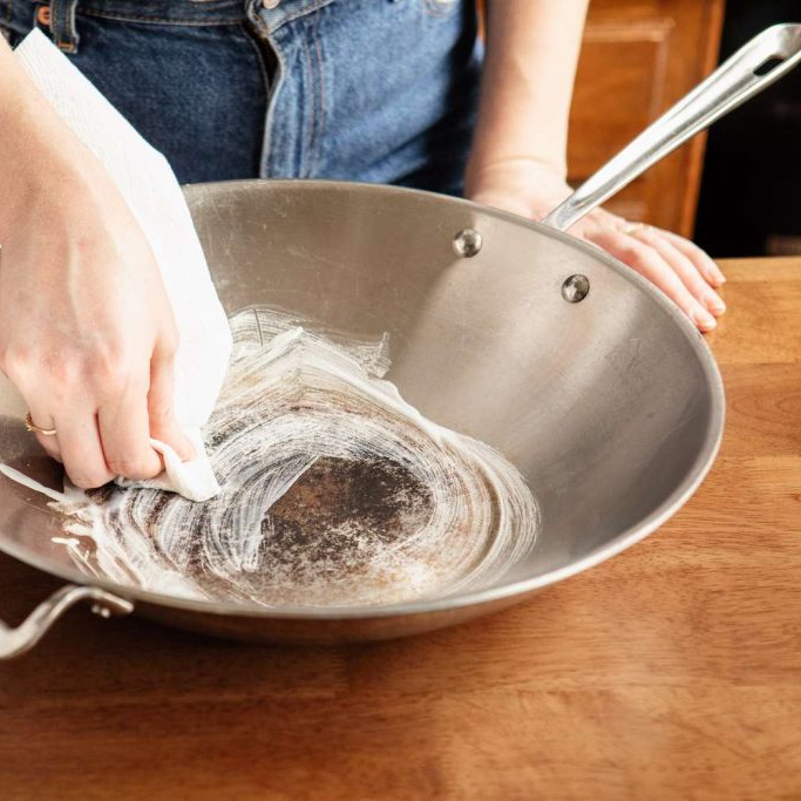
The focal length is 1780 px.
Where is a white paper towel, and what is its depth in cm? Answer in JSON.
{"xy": [147, 206], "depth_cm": 79.1}
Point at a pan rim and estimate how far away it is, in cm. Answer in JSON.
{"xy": [355, 611], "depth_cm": 61.0}
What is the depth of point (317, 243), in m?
0.86
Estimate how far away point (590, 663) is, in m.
0.69
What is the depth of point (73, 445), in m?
0.71
